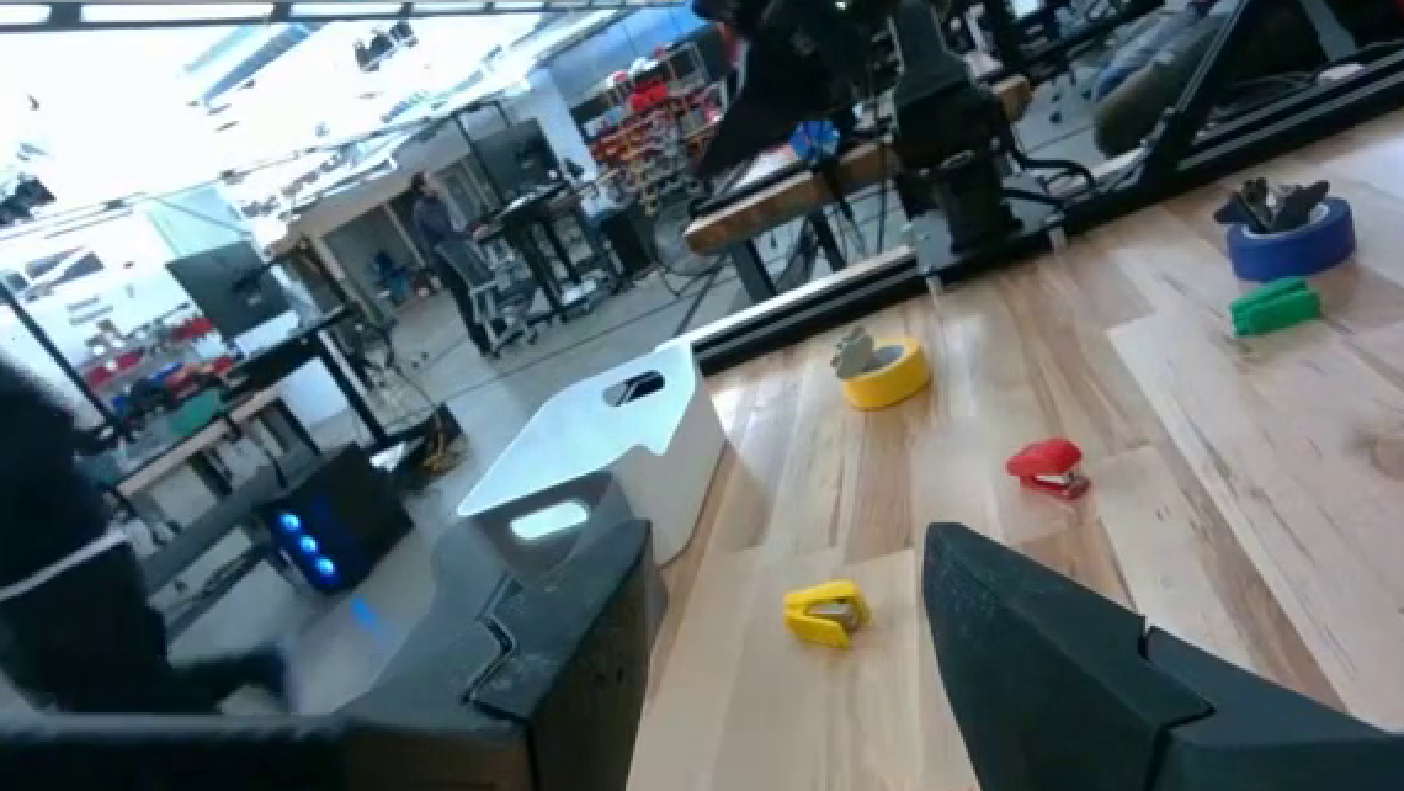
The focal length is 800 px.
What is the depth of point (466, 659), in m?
0.07
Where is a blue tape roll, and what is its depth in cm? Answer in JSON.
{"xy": [1306, 250], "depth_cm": 46.0}
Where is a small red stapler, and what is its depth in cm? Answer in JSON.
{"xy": [1045, 464], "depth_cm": 39.9}
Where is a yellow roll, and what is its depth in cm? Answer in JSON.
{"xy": [880, 388], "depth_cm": 56.6}
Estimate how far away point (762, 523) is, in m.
0.51
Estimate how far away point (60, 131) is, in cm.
373.1
